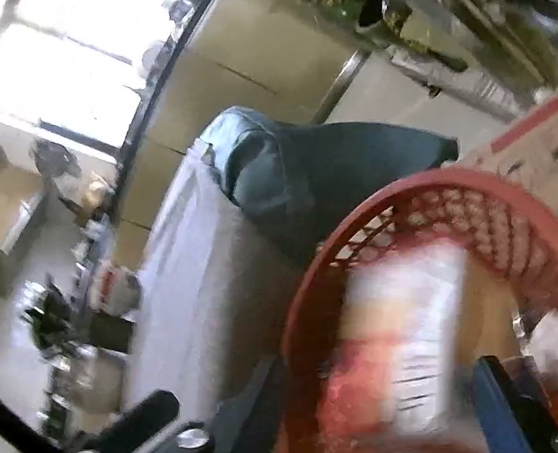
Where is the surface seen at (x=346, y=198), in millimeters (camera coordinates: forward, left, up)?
(405, -70, 29)

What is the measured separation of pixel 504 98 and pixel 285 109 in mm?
1190

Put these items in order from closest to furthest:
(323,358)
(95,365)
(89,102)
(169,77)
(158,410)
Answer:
(158,410)
(323,358)
(95,365)
(169,77)
(89,102)

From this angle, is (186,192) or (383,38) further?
(383,38)

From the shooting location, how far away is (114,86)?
209.9 cm

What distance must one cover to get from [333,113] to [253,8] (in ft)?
1.967

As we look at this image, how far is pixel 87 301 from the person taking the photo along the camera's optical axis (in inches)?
54.11

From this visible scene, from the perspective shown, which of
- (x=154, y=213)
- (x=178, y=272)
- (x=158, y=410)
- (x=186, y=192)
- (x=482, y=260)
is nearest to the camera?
(x=158, y=410)

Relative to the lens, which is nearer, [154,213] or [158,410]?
[158,410]

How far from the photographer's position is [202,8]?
1451 millimetres

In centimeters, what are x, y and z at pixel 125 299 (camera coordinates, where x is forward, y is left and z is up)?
(82.3, 34.4, -15.0)

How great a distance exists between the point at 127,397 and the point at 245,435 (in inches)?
30.65

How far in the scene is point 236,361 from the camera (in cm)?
29.0

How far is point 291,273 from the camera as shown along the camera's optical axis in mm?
321

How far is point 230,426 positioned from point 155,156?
178.8 centimetres

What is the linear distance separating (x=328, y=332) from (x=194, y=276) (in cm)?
18.0

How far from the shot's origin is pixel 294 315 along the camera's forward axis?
0.299 metres

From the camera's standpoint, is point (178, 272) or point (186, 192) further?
point (186, 192)

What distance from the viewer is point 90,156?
2.231 m

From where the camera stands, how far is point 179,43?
150.7cm

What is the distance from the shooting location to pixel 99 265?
1540 millimetres

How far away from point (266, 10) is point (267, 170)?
1362mm

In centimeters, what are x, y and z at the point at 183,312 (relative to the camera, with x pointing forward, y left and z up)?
(42.5, 10.8, -9.2)
